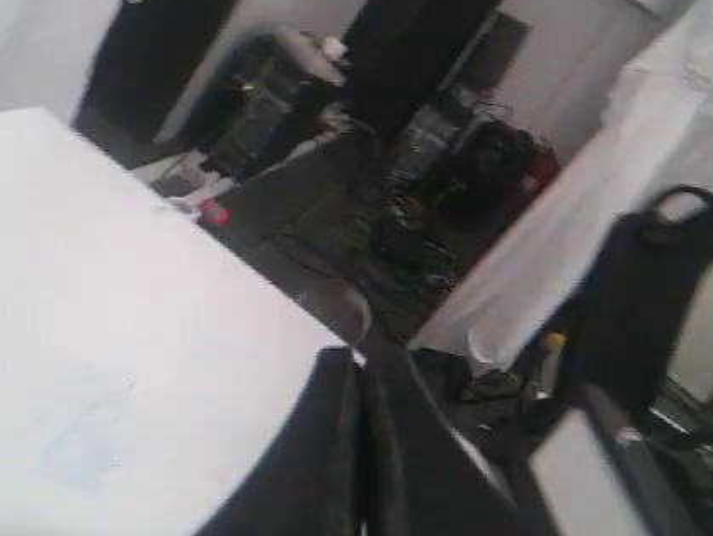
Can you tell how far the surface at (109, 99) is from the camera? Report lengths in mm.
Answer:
2176 millimeters
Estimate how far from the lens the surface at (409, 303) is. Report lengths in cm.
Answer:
270.5 centimeters
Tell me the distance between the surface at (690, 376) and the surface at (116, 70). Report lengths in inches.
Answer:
96.2 inches
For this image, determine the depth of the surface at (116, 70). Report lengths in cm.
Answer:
213.9 centimeters
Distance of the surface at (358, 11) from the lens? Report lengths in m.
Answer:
3.323 meters
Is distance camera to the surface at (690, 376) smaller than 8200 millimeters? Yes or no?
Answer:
yes
